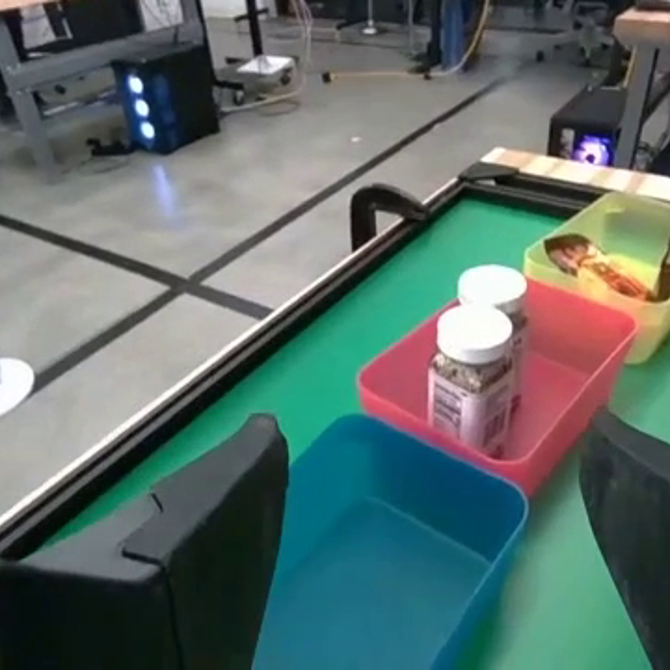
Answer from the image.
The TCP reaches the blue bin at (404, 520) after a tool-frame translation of 0.008 m right, 0.199 m down and 0.248 m forward.
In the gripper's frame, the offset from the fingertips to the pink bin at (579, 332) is 0.163 m right, 0.113 m down and 0.394 m forward.
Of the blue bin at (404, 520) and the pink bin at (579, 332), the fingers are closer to the blue bin.
